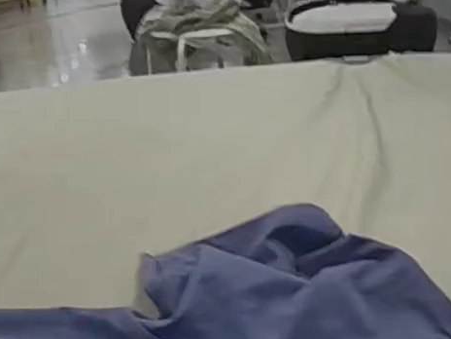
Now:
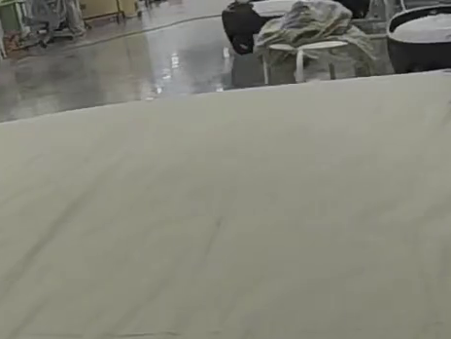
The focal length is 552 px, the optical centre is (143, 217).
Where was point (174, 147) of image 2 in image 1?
[10, 145]
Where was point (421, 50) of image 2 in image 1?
[319, 40]
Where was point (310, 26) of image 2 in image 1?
[194, 14]
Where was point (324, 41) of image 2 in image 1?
[208, 29]
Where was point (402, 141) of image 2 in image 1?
[261, 138]
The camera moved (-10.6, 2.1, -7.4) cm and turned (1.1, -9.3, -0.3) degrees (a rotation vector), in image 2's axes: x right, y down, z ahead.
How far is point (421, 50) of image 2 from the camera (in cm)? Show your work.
Same point in image 1: (319, 40)
Lens distortion: too large to triangulate
Estimated depth ≈ 220.3 cm
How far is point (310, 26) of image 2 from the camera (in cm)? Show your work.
Same point in image 1: (194, 14)
Lens distortion: too large to triangulate
Estimated depth ≈ 151.9 cm
